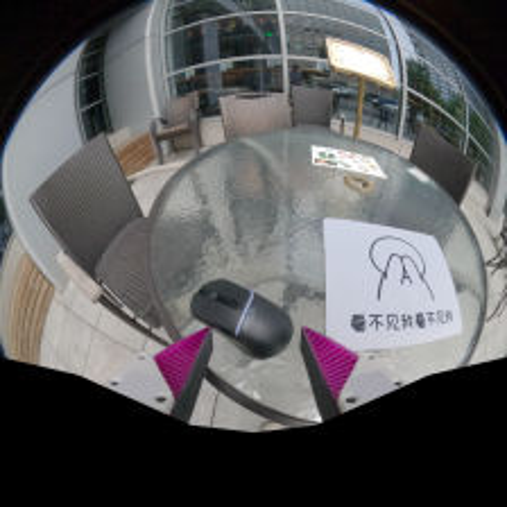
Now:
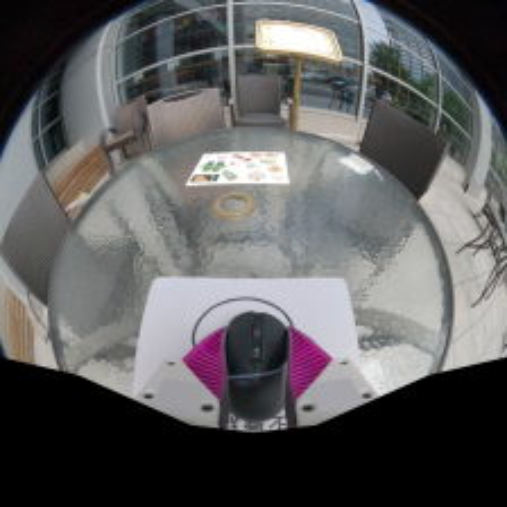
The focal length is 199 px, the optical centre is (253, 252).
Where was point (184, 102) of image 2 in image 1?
[257, 102]
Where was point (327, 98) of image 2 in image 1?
[366, 115]
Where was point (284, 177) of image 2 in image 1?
[381, 174]
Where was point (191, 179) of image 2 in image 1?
[314, 161]
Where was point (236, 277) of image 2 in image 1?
[383, 225]
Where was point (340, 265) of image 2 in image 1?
[431, 231]
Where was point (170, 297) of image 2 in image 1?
[344, 232]
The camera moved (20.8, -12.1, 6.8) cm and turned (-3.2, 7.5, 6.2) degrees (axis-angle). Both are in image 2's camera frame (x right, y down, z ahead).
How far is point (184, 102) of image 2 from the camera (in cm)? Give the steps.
Match in image 1: (257, 102)
Lens distortion: too large to triangulate
Depth ≈ 92.7 cm
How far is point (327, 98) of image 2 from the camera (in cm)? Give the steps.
Match in image 1: (366, 115)
Lens distortion: too large to triangulate
Depth ≈ 214.0 cm
